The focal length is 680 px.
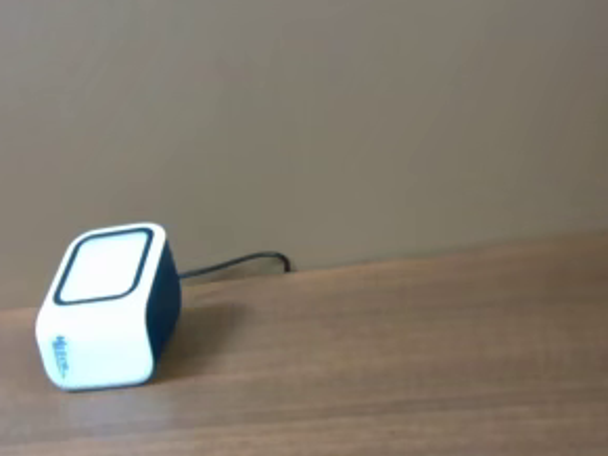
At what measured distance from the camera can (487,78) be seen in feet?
1.845

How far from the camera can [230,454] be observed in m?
0.409

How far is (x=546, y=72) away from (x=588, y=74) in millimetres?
33

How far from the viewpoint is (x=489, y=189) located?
59.8cm

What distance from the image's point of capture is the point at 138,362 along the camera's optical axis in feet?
1.647

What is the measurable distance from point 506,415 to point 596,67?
0.309m

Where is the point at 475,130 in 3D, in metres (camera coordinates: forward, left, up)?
(0.580, -0.146, 0.082)

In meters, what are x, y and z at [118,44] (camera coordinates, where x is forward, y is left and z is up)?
(0.591, 0.157, 0.154)

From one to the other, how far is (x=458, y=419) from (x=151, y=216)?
368 mm

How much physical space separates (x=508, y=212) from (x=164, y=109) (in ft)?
1.045

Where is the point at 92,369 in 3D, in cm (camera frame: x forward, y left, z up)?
(50.7, 15.8, -10.6)

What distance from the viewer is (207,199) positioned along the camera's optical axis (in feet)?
2.087

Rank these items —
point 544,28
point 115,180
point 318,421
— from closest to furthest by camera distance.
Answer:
point 318,421
point 544,28
point 115,180

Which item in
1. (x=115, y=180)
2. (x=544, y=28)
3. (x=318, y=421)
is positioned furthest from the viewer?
(x=115, y=180)

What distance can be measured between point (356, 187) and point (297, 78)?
0.107 metres

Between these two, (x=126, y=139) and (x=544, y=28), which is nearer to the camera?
(x=544, y=28)

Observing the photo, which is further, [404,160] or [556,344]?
[404,160]

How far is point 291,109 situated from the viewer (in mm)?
594

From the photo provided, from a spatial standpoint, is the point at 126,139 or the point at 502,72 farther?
the point at 126,139

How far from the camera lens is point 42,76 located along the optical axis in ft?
1.999

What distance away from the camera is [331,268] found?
63.9cm

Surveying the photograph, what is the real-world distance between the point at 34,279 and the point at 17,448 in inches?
10.17

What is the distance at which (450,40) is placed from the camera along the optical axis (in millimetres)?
555
